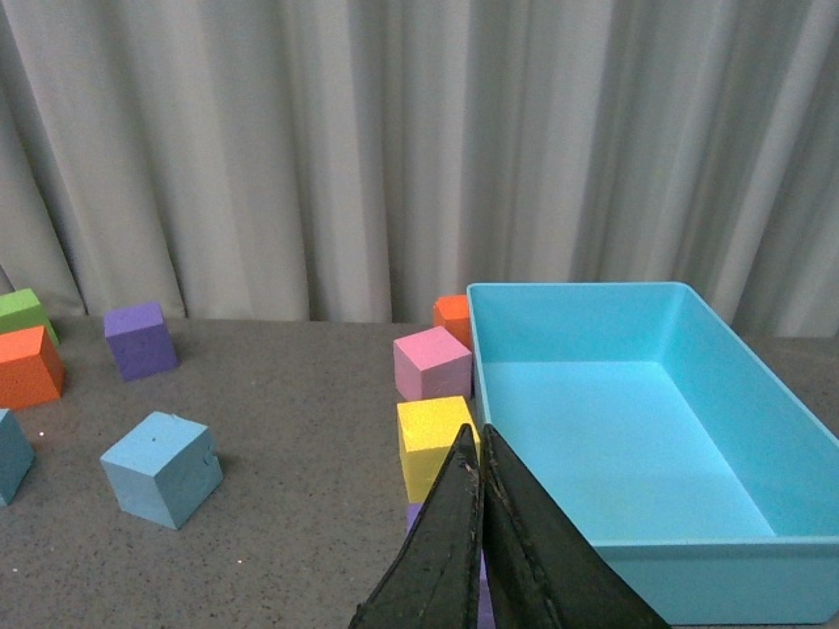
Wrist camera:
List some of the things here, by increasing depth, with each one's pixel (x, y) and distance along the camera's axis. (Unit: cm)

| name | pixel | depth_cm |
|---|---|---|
| light blue cube | [167, 465] | 39.9 |
| yellow cube | [428, 429] | 42.9 |
| light blue cube | [16, 454] | 46.4 |
| light blue plastic bin | [683, 460] | 47.9 |
| pink cube | [431, 363] | 50.9 |
| orange cube | [32, 372] | 54.2 |
| purple cube | [139, 340] | 57.9 |
| orange cube | [451, 313] | 59.1 |
| gray curtain | [361, 160] | 59.8 |
| green cube | [20, 309] | 62.1 |

